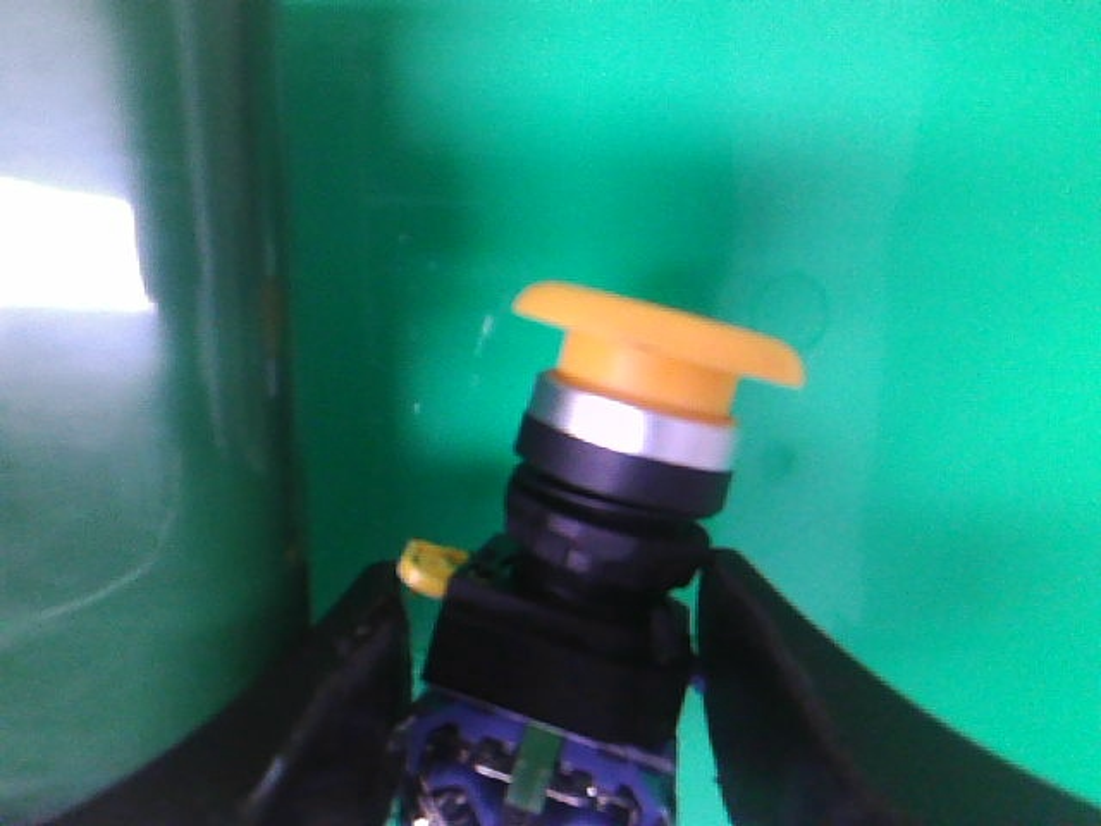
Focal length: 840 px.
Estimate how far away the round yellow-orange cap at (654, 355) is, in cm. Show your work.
Real size ≈ 1.1 cm
Edge pixels: (642, 404), (667, 308)
Size in pixels = sqrt((667 - 642)^2 + (404 - 308)^2) = 99 px
Depth = focal length * real size / size in pixels = 840 * 1.1 / 99 = 9.3 cm
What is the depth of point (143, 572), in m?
0.089
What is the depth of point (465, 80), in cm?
14.8
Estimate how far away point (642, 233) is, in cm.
15.7
